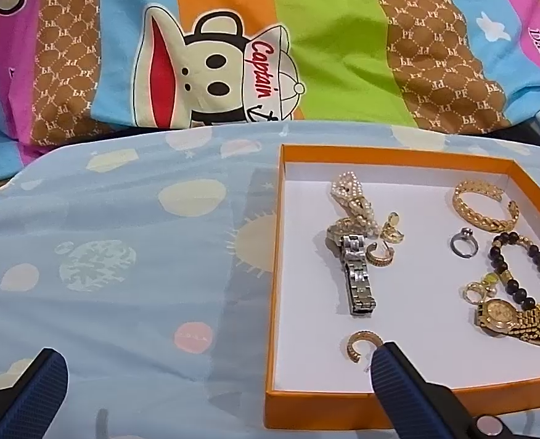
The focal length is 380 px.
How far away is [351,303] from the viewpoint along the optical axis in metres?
0.192

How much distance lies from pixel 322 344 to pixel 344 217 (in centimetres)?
10.2

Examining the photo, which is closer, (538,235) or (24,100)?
(538,235)

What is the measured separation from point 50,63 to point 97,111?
0.443 ft

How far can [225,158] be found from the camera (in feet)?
1.080

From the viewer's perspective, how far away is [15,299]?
0.623ft

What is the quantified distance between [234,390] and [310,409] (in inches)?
1.53

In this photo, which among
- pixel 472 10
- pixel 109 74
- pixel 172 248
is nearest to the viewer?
pixel 172 248

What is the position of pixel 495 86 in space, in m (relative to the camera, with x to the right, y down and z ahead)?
(0.302, -0.175, 0.415)

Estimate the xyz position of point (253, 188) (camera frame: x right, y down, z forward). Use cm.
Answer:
(-1.3, -2.4, 29.0)

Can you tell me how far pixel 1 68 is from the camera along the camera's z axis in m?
0.431

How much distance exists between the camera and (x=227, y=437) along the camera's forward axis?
0.134 m

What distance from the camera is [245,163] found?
32.2 centimetres

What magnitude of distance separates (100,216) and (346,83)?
0.357m

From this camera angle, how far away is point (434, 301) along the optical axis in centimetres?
19.4

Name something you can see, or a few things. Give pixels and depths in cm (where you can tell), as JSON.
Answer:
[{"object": "gold cuff bangle", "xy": [483, 206]}, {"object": "silver ring", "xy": [460, 244]}, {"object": "silver watch", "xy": [355, 270], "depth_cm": 20.4}, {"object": "black bead bracelet", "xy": [527, 267]}, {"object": "gold hoop earring", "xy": [360, 346]}, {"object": "orange-rimmed box lid", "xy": [431, 290], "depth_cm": 20.2}]

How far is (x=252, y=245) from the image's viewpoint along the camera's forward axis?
0.236 metres

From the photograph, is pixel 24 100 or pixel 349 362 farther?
pixel 24 100
